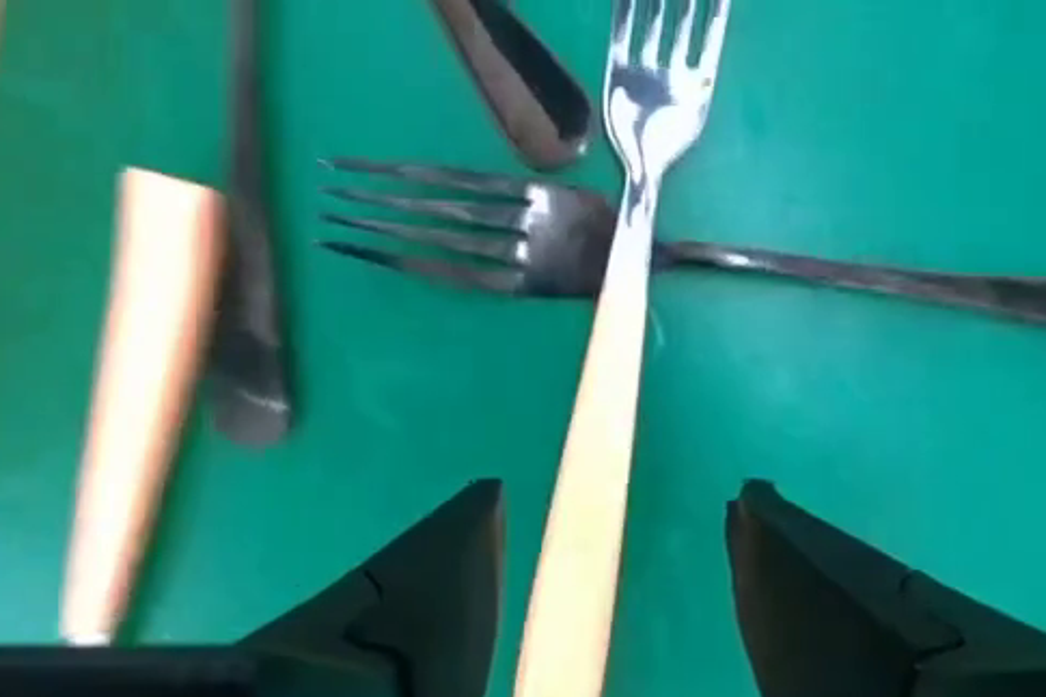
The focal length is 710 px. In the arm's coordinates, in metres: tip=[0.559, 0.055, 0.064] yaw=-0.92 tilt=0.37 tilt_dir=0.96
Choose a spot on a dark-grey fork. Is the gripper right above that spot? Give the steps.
Dark-grey fork: pixel (758, 257)
Spot straight below the gripper: (619, 478)
Gap right in the picture ≈ 0.030 m
Gap up in the picture ≈ 0.048 m
Picture right, in the arm's axes = (cos(yaw), sin(yaw)) = (cos(-0.92), sin(-0.92)) = (0.606, -0.796)
Picture up, in the arm's axes = (-sin(yaw), cos(yaw)) = (0.796, 0.606)
Move = gap right × picture right + gap up × picture up = 0.030 × (0.606, -0.796) + 0.048 × (0.796, 0.606) = (0.056, 0.005) m
Goal = tip + move = (0.559, 0.055) + (0.056, 0.005) = (0.615, 0.060) m
Length of the move = √(0.056² + 0.005²) = 0.056 m
Lined up (within 0.02 m)? 0.056 ≥ 0.02, so no
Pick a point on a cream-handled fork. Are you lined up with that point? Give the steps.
Cream-handled fork: pixel (594, 370)
Spot straight below the gripper: (619, 478)
Gap right in the picture ≈ -0.005 m
Gap up in the picture ≈ 0.023 m
Picture right, in the arm's axes = (cos(yaw), sin(yaw)) = (cos(-0.92), sin(-0.92)) = (0.606, -0.796)
Picture up, in the arm's axes = (-sin(yaw), cos(yaw)) = (0.796, 0.606)
Move = gap right × picture right + gap up × picture up = -0.005 × (0.606, -0.796) + 0.023 × (0.796, 0.606) = (0.015, 0.018) m
Goal = tip + move = (0.559, 0.055) + (0.015, 0.018) = (0.574, 0.073) m
Length of the move = √(0.015² + 0.018²) = 0.023 m
Lined up (within 0.02 m)? 0.023 ≥ 0.02, so no
